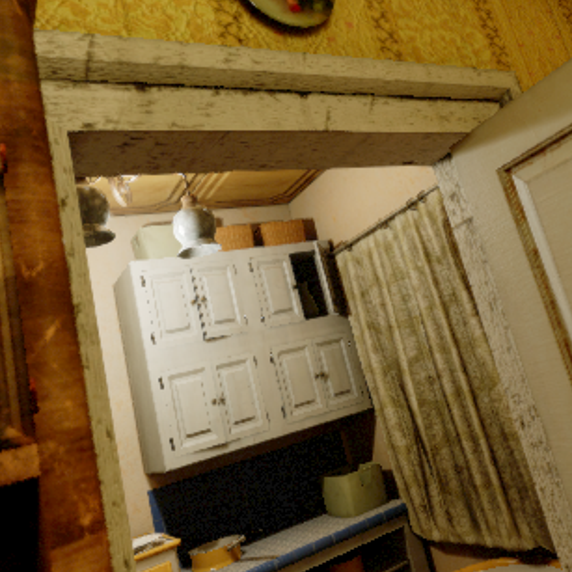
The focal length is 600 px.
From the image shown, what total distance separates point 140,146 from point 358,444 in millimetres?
3185

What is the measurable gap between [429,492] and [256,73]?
8.75ft

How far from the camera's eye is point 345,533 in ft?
10.8

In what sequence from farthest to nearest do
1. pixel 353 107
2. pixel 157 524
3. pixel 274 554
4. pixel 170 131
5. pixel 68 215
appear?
pixel 157 524 → pixel 274 554 → pixel 353 107 → pixel 170 131 → pixel 68 215

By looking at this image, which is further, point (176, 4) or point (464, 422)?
point (464, 422)

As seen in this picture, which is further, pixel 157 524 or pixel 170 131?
pixel 157 524

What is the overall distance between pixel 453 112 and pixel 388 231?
170 cm

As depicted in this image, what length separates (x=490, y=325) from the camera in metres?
1.73

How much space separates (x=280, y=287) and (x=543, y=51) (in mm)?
2159

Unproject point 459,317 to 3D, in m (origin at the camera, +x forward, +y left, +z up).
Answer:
(2.91, -0.87, -0.15)

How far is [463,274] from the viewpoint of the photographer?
2.72m

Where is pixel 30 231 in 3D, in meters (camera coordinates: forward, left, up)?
(0.67, 0.27, 0.06)

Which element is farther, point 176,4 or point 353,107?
point 353,107

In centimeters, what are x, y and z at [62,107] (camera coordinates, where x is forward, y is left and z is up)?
(117, 42, 35)

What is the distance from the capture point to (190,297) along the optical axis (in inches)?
137

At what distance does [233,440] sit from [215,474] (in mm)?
501

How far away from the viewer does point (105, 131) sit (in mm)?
1196

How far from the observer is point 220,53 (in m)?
1.30

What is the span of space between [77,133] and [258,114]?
39 centimetres

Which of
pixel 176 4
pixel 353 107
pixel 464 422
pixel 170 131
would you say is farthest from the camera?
pixel 464 422

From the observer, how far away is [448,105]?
163 centimetres

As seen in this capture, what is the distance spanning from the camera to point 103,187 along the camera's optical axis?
3.45 metres

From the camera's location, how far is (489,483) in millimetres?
2901
